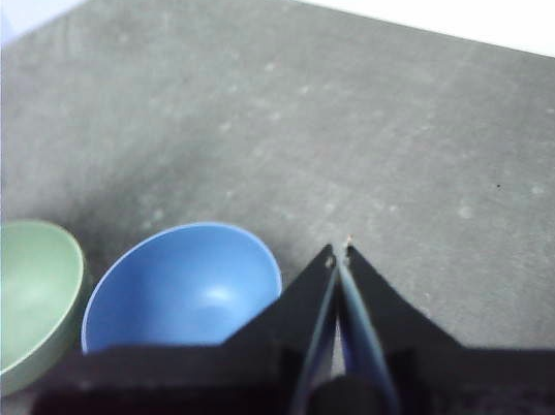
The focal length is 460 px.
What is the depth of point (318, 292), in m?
0.10
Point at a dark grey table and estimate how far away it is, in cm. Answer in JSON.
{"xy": [465, 147], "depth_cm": 57.4}
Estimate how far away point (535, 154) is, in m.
0.56
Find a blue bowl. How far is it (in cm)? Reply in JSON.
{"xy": [181, 285], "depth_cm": 42.7}
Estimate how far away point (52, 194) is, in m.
0.54
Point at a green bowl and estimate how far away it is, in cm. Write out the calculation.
Location: (36, 292)
Opposite edges: (42, 373), (44, 221)
Size in pixels = √((44 - 42)² + (373 - 221)²) = 152 px
True size ≈ 13.1 cm
Distance from the camera = focal length × true size / size in pixels = 460 × 13.1 / 152 = 39.6 cm
